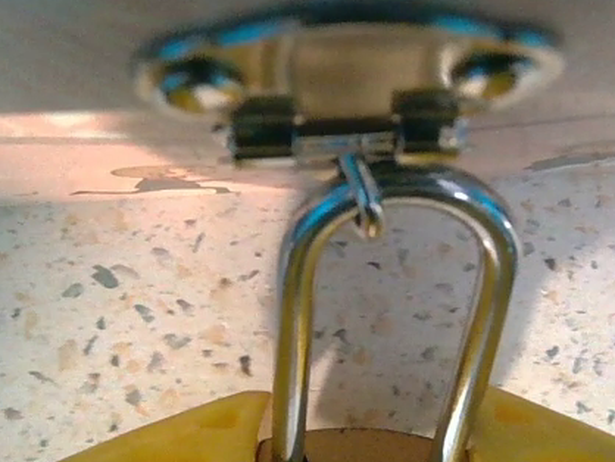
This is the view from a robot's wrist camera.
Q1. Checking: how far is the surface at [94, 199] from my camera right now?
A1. 10 cm

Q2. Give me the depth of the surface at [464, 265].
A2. 11 cm

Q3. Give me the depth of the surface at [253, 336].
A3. 10 cm

